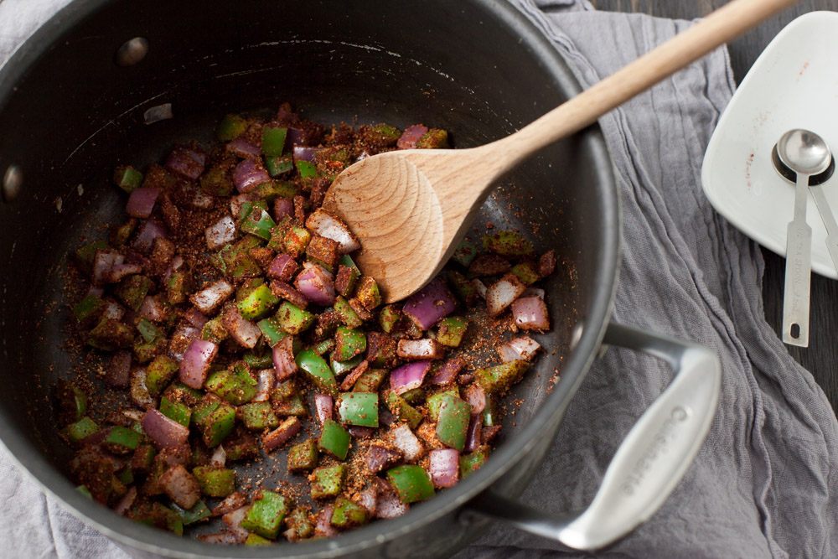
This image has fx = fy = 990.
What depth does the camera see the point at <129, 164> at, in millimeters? 507 millimeters
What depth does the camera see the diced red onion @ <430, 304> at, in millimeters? 481 millimeters
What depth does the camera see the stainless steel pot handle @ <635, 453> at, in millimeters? 355 millimeters
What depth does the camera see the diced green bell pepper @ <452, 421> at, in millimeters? 448 millimeters
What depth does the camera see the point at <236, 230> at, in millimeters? 496 millimeters
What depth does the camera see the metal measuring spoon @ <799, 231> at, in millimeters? 492 millimeters
